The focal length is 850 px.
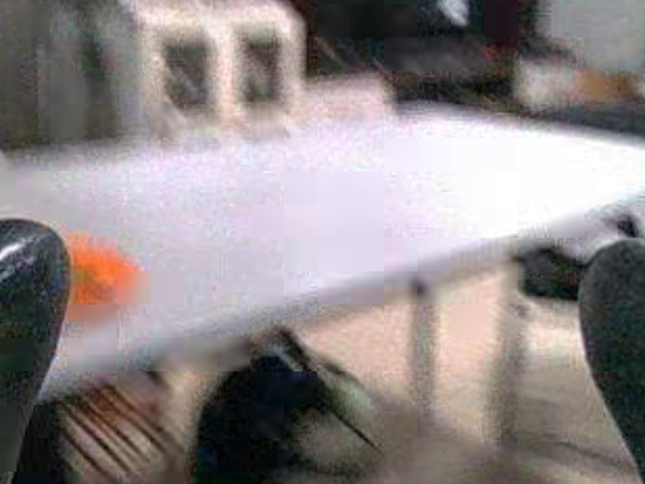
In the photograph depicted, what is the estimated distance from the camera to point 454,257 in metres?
0.832

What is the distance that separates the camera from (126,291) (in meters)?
0.706

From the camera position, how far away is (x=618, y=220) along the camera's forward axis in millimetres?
1018

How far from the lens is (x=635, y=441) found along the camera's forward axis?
0.315ft

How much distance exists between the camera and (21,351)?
0.089 meters

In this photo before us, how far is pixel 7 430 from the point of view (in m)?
0.086

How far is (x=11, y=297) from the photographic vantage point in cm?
8.5
